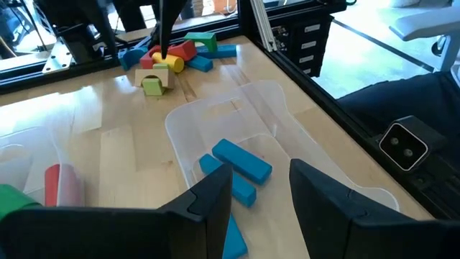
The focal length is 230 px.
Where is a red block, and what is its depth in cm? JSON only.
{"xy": [184, 50], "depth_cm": 44.7}
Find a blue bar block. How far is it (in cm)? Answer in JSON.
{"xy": [226, 51], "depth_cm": 47.7}
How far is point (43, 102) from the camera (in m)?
0.429
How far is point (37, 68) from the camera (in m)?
0.492
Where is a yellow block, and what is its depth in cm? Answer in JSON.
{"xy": [173, 60], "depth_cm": 43.9}
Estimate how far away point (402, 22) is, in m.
0.605
